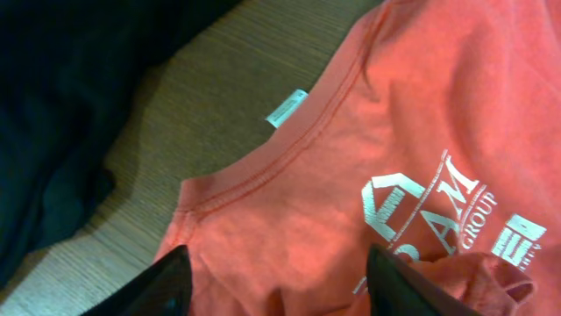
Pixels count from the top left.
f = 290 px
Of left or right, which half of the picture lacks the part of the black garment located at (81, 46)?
right

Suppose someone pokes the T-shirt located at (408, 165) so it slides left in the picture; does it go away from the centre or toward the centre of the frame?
toward the centre

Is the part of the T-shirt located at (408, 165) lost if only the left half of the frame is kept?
yes

